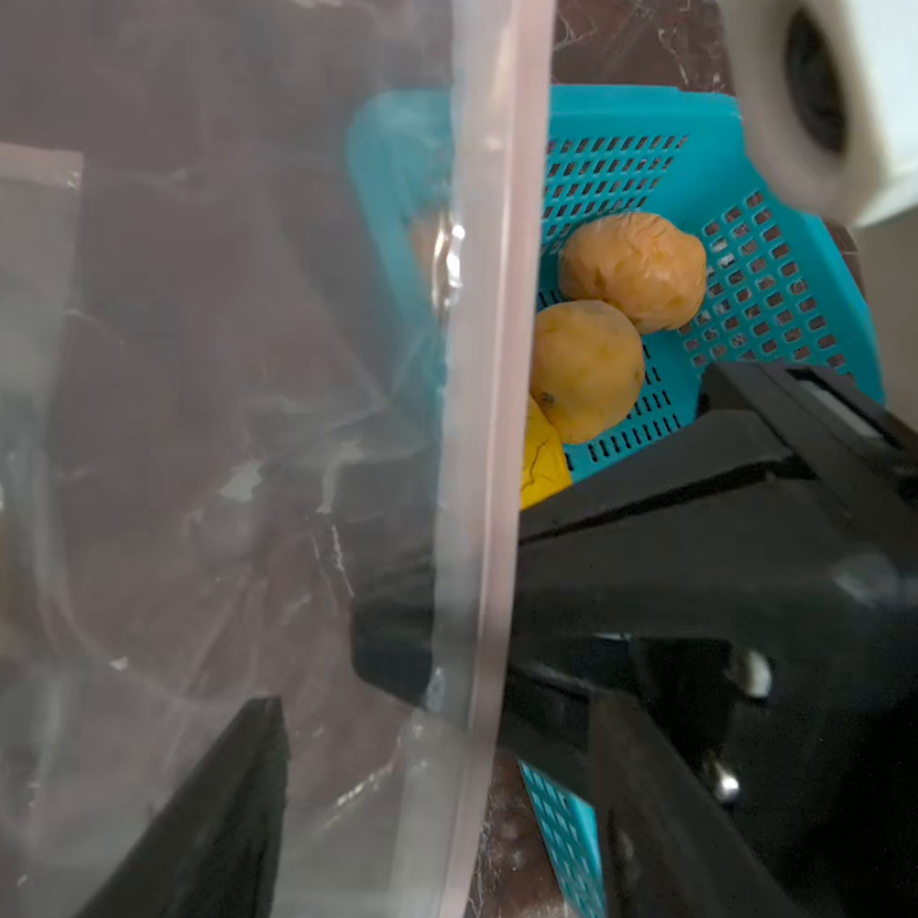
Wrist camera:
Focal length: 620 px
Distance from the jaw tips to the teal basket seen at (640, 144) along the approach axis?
About 28.6 centimeters.

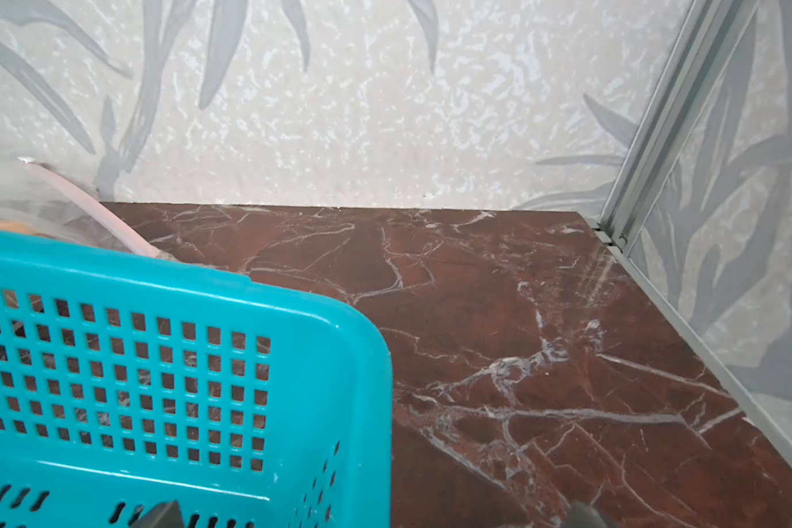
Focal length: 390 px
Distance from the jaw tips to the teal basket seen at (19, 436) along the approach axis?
About 8.1 centimeters.

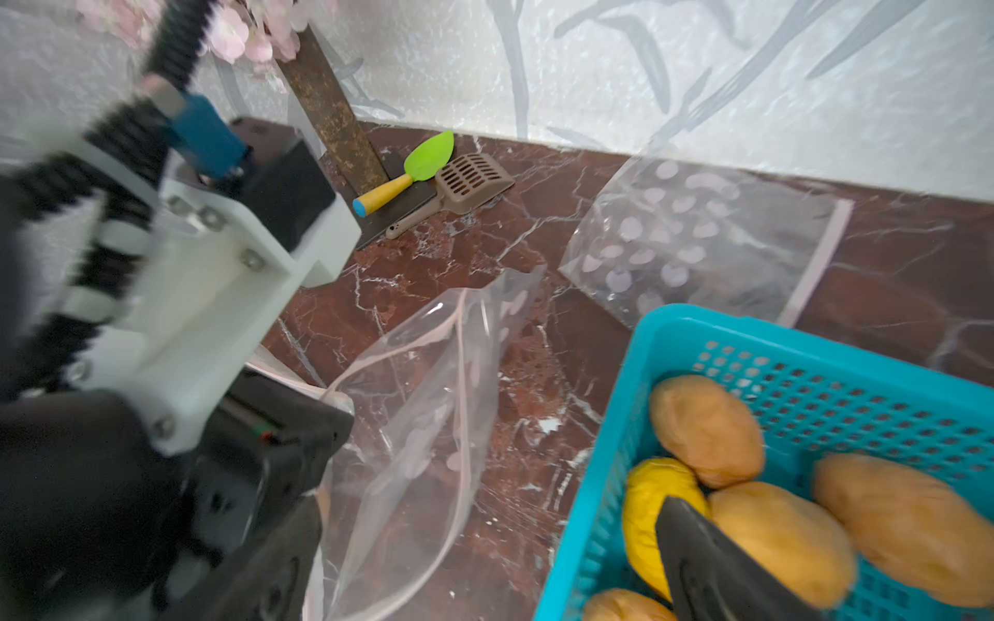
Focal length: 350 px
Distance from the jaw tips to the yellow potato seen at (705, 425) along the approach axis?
About 13.2 centimeters.

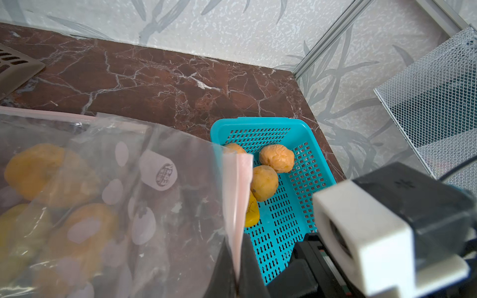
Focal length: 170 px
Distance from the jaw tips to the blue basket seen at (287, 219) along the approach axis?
About 21.5 centimeters.

